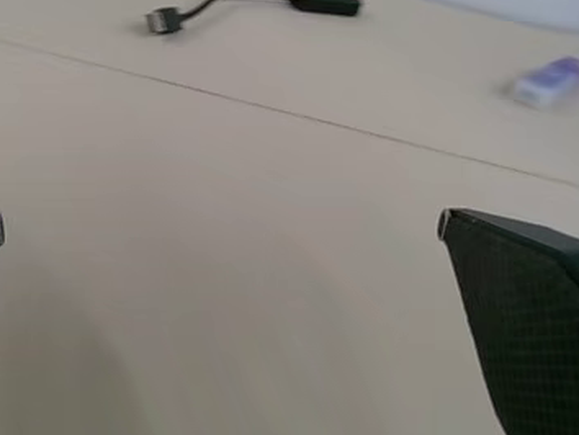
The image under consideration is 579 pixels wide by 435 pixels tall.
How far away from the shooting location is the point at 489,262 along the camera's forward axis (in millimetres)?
94

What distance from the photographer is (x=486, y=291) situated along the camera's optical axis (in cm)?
9.5

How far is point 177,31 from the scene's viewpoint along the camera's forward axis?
1.305 ft

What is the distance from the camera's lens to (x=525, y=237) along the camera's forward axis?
0.09 m

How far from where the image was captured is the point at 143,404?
15.2 cm

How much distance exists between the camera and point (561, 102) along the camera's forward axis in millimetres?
505

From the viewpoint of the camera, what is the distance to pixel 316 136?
330 mm

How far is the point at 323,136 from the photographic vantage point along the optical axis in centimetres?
33.1

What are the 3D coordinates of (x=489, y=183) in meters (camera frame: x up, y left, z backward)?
(0.017, -0.099, -0.340)

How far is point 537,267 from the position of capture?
0.08 m
